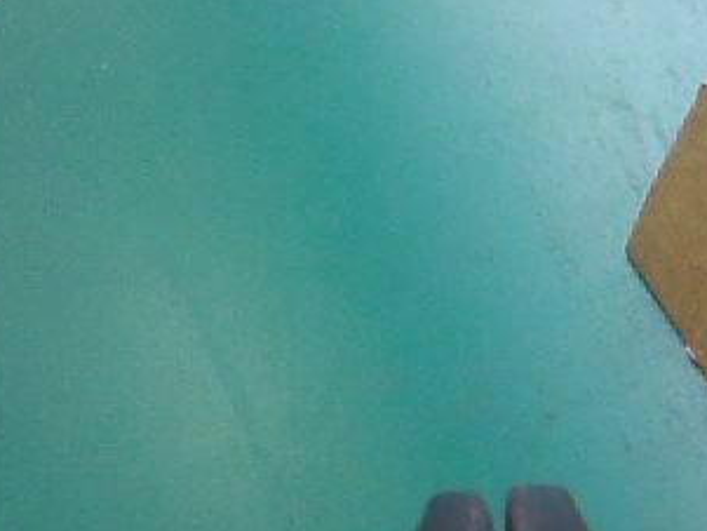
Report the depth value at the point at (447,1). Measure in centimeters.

54.2 centimeters.

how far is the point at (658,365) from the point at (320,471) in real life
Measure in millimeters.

145 millimeters.

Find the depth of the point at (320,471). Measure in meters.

0.482 meters.

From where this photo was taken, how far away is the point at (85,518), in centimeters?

51.9 centimeters.

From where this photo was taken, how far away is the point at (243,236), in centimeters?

54.1 centimeters.

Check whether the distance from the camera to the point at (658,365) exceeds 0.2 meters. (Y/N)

Y.

